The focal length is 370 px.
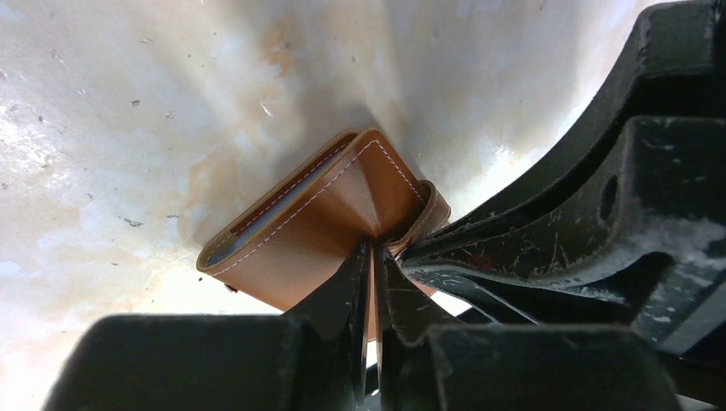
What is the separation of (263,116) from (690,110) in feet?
0.34

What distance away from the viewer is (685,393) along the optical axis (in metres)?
0.07

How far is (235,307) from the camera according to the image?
0.16 meters

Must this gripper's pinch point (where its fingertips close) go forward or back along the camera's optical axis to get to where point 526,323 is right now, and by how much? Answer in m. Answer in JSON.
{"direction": "back", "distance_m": 0.023}

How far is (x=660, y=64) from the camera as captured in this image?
6.2 cm

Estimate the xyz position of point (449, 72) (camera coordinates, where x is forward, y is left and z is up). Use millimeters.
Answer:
(134, -29, 48)

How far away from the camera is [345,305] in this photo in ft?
0.28

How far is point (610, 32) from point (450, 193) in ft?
0.32

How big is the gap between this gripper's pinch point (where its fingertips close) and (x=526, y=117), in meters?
0.09

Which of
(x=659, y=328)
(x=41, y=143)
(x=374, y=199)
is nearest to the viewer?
(x=659, y=328)

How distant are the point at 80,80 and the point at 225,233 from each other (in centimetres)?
6.2

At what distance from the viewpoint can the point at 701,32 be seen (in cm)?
6.2

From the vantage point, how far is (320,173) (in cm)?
13.0

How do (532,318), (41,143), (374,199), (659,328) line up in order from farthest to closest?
(374,199) → (532,318) → (41,143) → (659,328)

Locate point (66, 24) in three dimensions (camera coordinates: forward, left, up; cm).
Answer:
(8.3, 6.9, 4.1)

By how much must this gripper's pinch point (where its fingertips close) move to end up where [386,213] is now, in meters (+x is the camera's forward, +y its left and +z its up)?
(-0.006, -0.007, 0.016)

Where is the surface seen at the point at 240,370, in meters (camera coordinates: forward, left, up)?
(0.030, 0.011, -0.014)

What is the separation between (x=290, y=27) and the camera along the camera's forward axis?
0.338 ft

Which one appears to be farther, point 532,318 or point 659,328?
point 532,318

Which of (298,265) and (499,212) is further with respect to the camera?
(298,265)

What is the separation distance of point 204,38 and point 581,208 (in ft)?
0.32

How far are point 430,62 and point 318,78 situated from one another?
1.59 inches

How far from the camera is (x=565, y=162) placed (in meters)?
0.09

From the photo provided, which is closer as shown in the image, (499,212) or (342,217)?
(499,212)

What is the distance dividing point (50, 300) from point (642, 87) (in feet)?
0.56

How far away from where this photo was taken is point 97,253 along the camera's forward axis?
4.66 inches

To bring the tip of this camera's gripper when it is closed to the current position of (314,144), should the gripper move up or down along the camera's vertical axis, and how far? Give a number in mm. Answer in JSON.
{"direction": "up", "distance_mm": 41}
